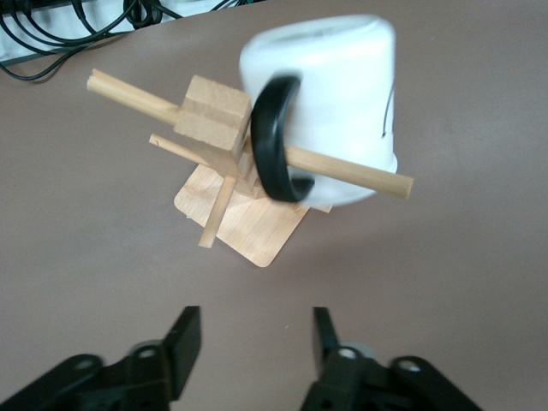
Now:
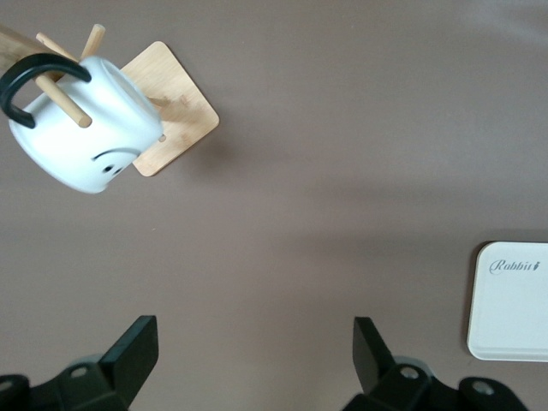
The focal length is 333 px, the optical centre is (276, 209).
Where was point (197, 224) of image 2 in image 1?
[335, 303]
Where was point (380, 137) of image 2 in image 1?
[501, 139]
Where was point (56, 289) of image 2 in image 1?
out of view
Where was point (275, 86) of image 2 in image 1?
hidden
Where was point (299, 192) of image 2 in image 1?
[437, 227]
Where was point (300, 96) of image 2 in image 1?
[402, 124]
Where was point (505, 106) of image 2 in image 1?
out of view
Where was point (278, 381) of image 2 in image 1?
out of view
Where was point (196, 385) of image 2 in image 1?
out of view
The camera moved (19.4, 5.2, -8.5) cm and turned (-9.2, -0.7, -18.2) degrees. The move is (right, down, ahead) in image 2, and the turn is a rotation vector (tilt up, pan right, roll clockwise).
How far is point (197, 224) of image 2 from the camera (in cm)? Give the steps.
In image 1: (335, 303)
Lens distortion: small
Without the rotation = (335, 303) rotated by (9.2, 0.7, 18.2) degrees = (314, 262)
Shift in x = 314 - 197 = 117 px
Pixels from centre = 314 - 276 = 38 px
Depth = (focal length * move right - pixels from centre * move ahead) / shift = (333 * 19.4 - 38 * (-8.5)) / 117 = (6460.2 - (-323)) / 117 = 6783.2 / 117 = 58.0 cm
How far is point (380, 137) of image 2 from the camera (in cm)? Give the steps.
In image 1: (501, 139)
Lens distortion: small
Without the rotation = (501, 139) rotated by (9.2, 0.7, 18.2) degrees = (533, 160)
Shift in x = 533 - 380 = 153 px
Pixels from centre = 533 - 276 = 257 px
Depth = (focal length * move right - pixels from centre * move ahead) / shift = (333 * 19.4 - 257 * (-8.5)) / 153 = (6460.2 - (-2184.5)) / 153 = 8644.7 / 153 = 56.5 cm
